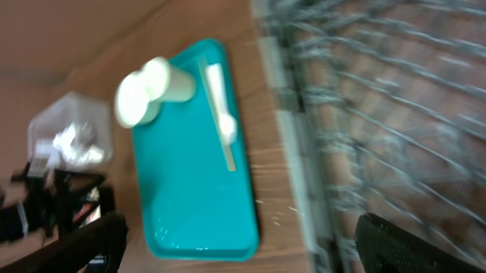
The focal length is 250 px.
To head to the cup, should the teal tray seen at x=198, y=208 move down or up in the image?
Up
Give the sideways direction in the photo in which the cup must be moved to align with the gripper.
Right
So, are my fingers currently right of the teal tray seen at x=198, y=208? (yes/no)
Yes
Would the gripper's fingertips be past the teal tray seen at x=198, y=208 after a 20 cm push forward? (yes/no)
No
